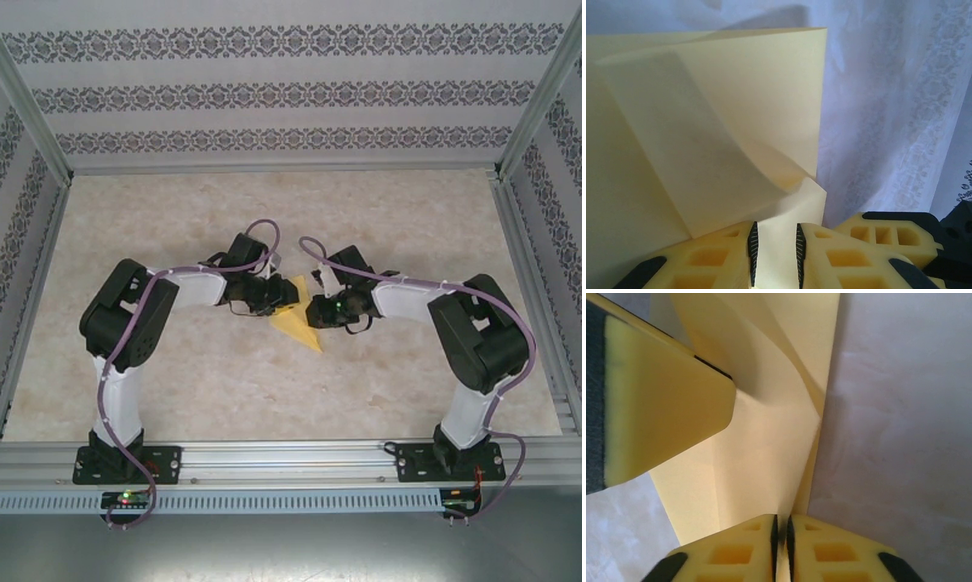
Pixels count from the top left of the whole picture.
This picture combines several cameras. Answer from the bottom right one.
Give the sideways, vertical and forward/back distances from the fingertips to the thin paper at (763, 455). Report lengths in cm.
=> Left by 0.8 centimetres, up by 2.2 centimetres, forward by 1.5 centimetres
